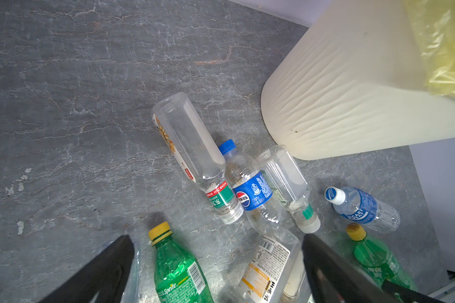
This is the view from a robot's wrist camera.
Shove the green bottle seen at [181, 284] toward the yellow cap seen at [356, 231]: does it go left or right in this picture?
Right.
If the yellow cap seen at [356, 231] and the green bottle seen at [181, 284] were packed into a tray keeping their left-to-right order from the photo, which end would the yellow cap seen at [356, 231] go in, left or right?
Right.
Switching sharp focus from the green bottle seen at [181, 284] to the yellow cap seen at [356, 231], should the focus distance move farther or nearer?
Farther.
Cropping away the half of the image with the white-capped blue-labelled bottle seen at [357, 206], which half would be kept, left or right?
Left.
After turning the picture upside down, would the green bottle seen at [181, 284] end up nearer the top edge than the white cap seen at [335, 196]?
Yes.
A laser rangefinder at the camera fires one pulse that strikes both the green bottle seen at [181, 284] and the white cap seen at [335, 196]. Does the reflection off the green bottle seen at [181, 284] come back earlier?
Yes.
